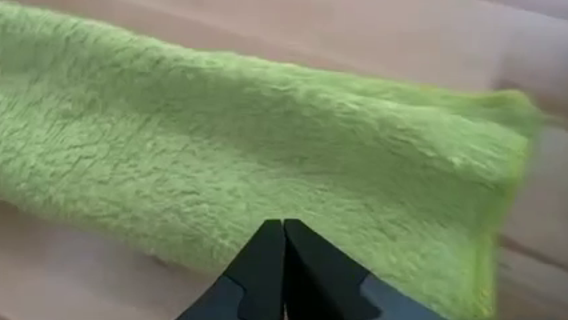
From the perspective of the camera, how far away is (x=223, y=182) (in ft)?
0.462

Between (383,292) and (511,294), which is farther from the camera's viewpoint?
(511,294)

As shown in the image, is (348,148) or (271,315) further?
(348,148)

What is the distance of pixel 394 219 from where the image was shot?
13.7 cm

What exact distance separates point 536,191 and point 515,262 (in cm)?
2.5

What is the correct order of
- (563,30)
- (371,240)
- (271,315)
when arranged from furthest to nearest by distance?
(563,30) > (371,240) > (271,315)

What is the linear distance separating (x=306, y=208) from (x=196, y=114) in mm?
48

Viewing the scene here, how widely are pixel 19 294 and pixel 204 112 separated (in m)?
0.097

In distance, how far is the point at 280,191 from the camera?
0.140m

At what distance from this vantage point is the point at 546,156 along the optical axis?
0.154 metres

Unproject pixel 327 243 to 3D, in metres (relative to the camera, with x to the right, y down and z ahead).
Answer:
(0.009, 0.017, 0.090)

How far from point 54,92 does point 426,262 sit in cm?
13.9

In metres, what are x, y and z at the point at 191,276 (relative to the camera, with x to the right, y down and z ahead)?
(-0.033, 0.041, 0.149)

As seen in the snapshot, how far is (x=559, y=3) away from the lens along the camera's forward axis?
0.570 feet

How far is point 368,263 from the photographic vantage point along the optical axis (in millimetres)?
132

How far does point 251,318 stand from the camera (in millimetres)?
59

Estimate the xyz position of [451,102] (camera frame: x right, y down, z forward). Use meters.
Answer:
(0.058, -0.020, 0.156)

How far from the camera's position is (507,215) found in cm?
14.8

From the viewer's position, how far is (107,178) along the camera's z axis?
0.142 metres

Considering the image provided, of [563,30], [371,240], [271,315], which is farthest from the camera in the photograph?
[563,30]

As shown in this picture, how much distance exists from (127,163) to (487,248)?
11.8 cm

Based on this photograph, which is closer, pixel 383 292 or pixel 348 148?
pixel 383 292

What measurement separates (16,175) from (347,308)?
0.431 ft
